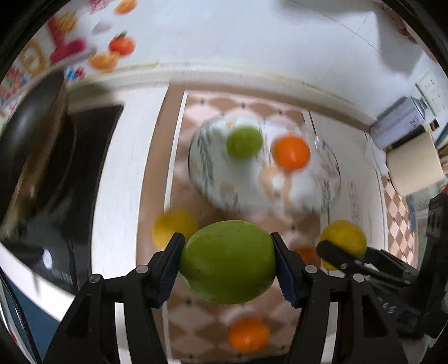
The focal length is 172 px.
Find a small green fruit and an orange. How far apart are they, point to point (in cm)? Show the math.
Small green fruit: pixel (244, 142), depth ≈ 23.8 cm
Orange: pixel (248, 334), depth ≈ 17.3 cm
Difference across the image ≈ 26.8 cm
Depth difference = 23.8 - 17.3 = 6.5 cm
Straight-line distance = √(difference across the image² + depth difference²) = √(26.8² + 6.5²) = 27.6 cm
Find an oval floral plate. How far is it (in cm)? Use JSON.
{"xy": [213, 178], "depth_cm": 26.2}
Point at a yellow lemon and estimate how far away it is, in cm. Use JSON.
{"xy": [173, 227], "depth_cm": 19.1}
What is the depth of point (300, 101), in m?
0.352
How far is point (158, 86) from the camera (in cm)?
31.4
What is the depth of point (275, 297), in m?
0.233
